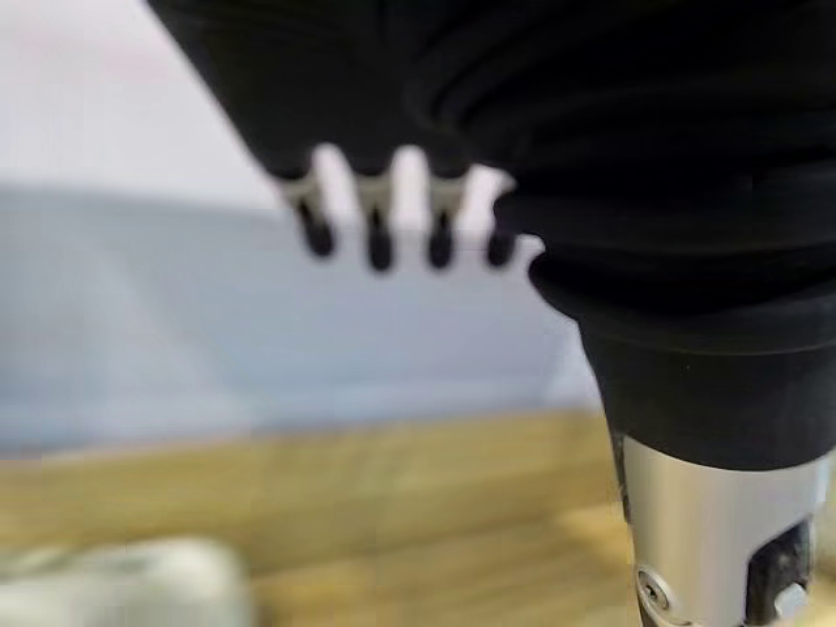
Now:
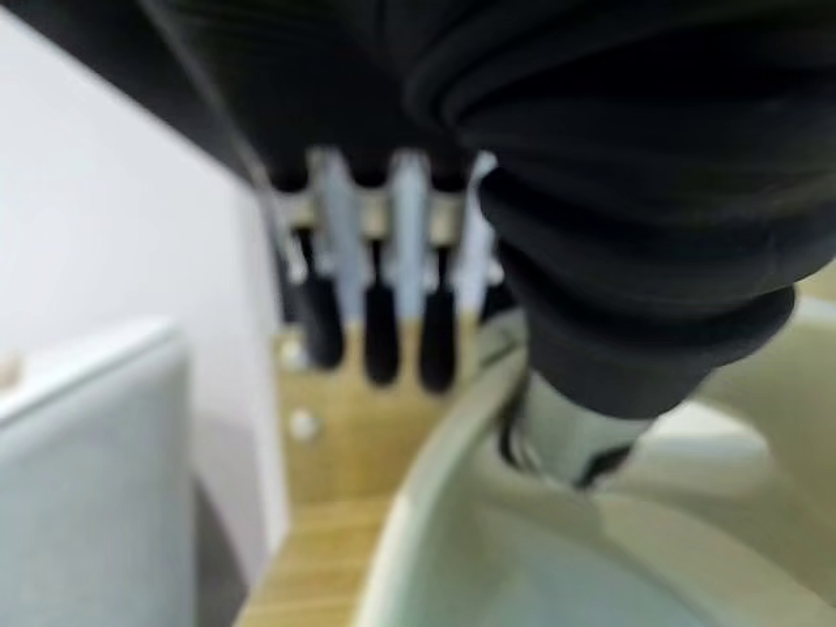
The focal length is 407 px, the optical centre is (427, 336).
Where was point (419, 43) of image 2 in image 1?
on the gripper
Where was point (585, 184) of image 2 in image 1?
on the gripper
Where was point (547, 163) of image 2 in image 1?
on the gripper
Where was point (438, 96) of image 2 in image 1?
on the gripper
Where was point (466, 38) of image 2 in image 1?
on the gripper
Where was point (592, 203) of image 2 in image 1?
on the gripper
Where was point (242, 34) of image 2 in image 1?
on the gripper
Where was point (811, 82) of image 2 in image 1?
on the gripper
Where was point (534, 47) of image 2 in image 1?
on the gripper
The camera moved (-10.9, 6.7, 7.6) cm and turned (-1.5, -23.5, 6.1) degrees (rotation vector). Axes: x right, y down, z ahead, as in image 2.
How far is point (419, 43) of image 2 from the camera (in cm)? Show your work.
Same point in image 1: it moves with the camera, so can't triangulate
Depth by eye ≈ 6.3 cm
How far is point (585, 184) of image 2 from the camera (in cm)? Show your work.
Same point in image 1: it moves with the camera, so can't triangulate
Depth by eye ≈ 7.2 cm
